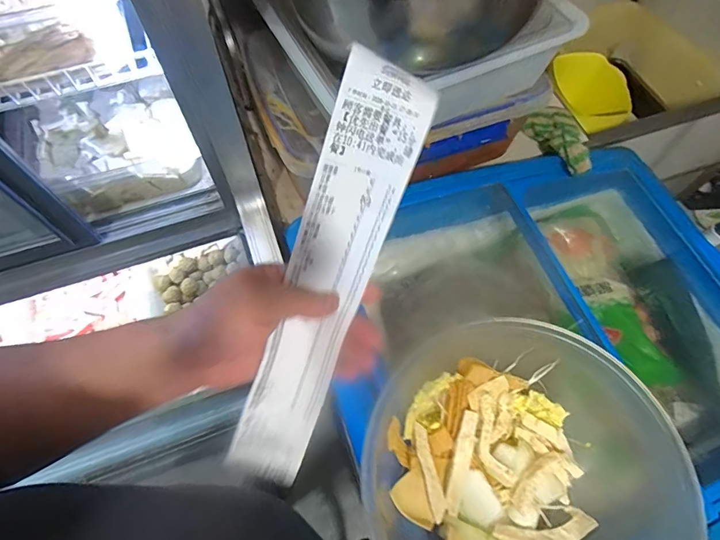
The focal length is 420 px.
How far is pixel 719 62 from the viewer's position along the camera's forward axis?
1.154 meters

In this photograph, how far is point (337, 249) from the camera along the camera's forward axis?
0.281m

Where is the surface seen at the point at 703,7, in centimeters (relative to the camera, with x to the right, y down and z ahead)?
(94.2, -72.1, 116.0)

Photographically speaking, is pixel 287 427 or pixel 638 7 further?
pixel 638 7

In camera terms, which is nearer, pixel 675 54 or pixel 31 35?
pixel 31 35

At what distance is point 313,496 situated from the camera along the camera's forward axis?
1258 mm

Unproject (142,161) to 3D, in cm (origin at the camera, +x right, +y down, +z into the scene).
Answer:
(-33.5, -16.7, 65.2)

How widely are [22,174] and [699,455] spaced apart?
103.1cm

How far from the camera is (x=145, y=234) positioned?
0.692 metres

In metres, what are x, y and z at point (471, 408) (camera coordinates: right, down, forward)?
(0.119, 0.149, 0.452)

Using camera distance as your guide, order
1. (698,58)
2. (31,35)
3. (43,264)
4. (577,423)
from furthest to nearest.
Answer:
(698,58) → (43,264) → (577,423) → (31,35)

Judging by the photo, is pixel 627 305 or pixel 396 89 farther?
pixel 627 305

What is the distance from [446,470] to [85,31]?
61.8cm

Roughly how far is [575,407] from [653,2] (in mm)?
1290

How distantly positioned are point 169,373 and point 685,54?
1568 millimetres

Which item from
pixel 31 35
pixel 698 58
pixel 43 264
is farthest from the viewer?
pixel 698 58

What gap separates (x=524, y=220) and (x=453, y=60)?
29.9 centimetres

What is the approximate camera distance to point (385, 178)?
259 millimetres

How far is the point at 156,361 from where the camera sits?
272 mm

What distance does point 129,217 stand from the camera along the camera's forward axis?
70.1 centimetres

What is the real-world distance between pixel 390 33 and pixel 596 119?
0.714 metres

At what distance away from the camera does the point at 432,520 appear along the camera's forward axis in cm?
42.5

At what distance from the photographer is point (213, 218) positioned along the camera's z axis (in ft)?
2.324
